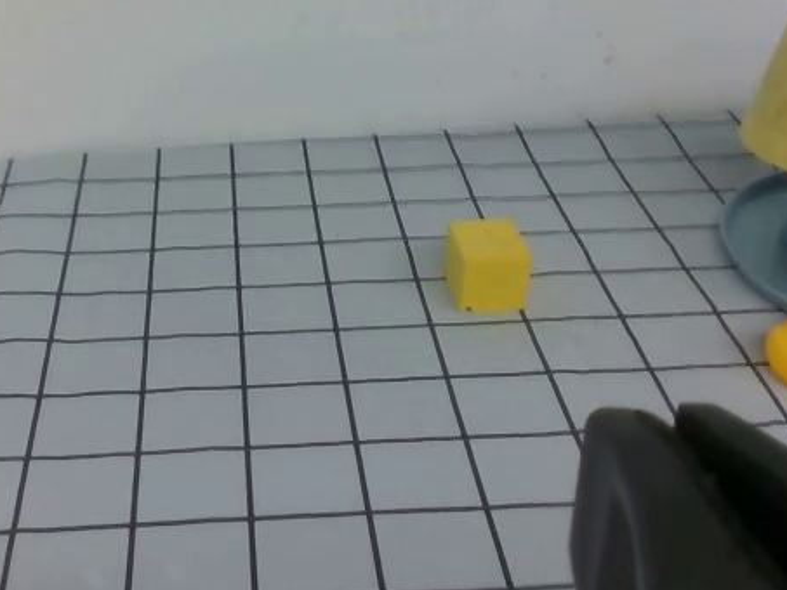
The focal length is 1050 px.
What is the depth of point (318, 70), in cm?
64.8
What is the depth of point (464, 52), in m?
0.651
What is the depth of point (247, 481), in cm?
43.1
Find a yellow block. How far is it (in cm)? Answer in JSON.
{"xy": [490, 264], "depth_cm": 50.2}
